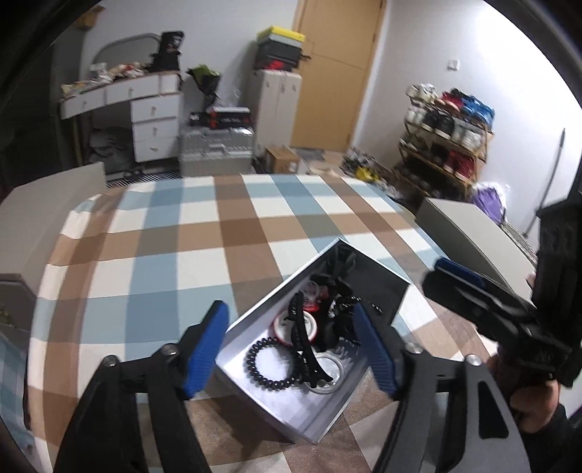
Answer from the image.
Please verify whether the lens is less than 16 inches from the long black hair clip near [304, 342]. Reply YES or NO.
YES
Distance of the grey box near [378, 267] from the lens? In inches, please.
9.0 inches
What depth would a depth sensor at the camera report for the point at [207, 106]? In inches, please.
55.6 inches
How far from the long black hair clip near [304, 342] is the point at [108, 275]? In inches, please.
10.1 inches
